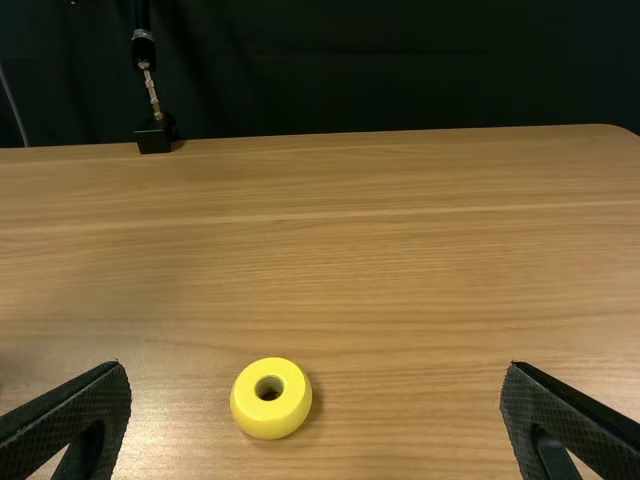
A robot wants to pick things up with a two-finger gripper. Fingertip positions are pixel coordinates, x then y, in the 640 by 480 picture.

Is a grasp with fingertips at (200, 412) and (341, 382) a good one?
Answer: Yes

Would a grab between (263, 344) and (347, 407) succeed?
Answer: No

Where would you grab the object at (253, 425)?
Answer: [[216, 419], [328, 391]]

